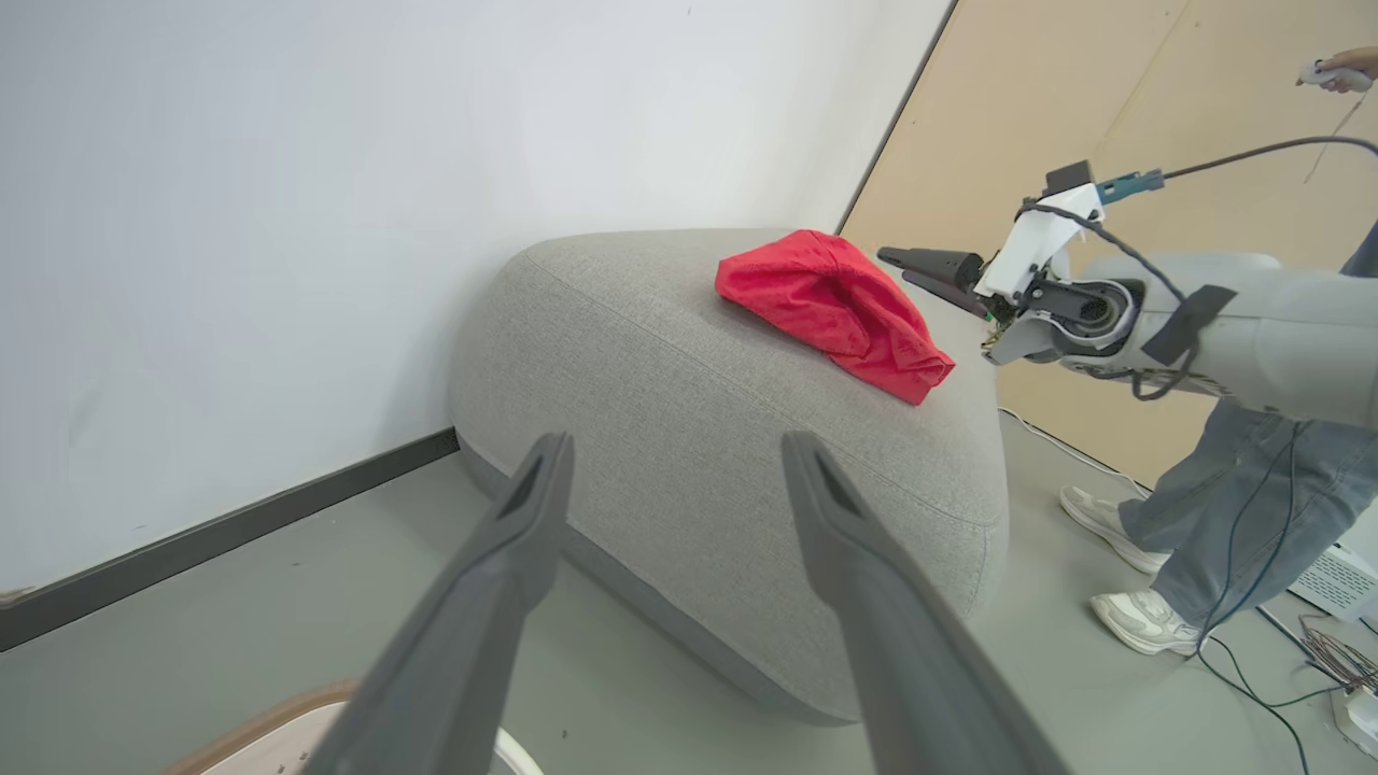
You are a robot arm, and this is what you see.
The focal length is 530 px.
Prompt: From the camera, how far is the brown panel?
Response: 138.5 cm

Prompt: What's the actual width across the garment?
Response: 8.6 cm

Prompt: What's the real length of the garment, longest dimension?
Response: 20.3 cm

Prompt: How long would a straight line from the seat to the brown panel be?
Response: 163.5 cm

